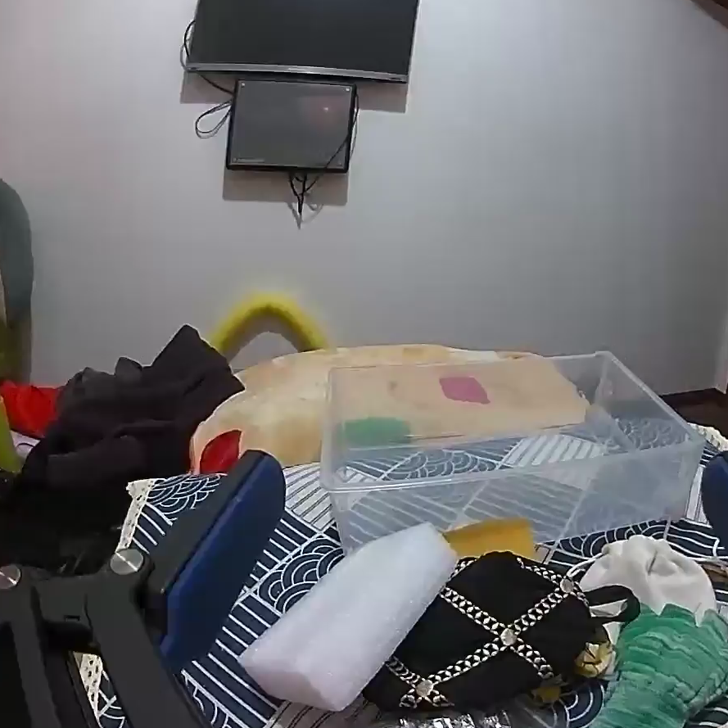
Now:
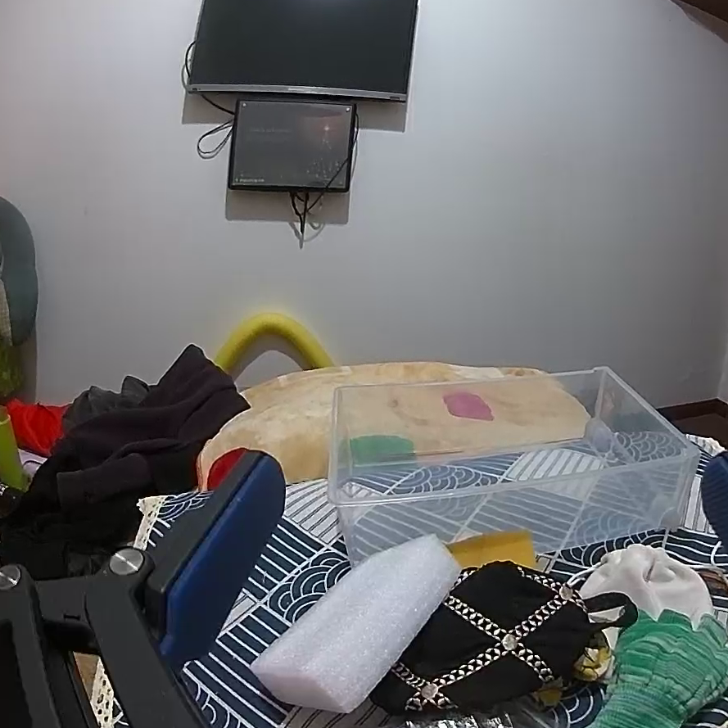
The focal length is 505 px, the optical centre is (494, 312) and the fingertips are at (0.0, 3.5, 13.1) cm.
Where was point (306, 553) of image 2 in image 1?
[298, 540]
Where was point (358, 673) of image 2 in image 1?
[351, 669]
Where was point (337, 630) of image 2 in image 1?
[330, 623]
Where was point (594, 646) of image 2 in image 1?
[595, 641]
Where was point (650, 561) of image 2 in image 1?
[652, 553]
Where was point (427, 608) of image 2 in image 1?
[422, 601]
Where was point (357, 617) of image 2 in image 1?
[350, 610]
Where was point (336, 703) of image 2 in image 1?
[328, 701]
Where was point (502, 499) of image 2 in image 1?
[500, 485]
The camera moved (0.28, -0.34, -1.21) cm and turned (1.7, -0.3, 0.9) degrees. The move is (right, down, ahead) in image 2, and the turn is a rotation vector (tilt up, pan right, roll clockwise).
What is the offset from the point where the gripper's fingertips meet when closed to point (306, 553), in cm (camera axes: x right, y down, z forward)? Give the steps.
Same point in image 1: (298, 540)
Lens distortion: too large to triangulate
Depth by eye ~ 31.4 cm
Right of the camera ~ -13.5 cm
Down from the camera ~ 17.3 cm
From the fingertips = (right, down, depth) - fingertips = (-13.5, 17.3, 31.4) - (0.0, 3.5, 13.1) = (-13.5, 13.8, 18.3) cm
If I closed now, would that point be between the fingertips? no
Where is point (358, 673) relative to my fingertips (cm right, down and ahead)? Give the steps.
Same point in image 1: (351, 669)
Lens distortion: too large to triangulate
Depth by eye ~ 17.3 cm
Right of the camera ~ -6.0 cm
Down from the camera ~ 15.8 cm
From the fingertips = (right, down, depth) - fingertips = (-6.0, 15.8, 17.3) - (0.0, 3.5, 13.1) = (-6.0, 12.3, 4.2) cm
If I closed now, would that point be between the fingertips? no
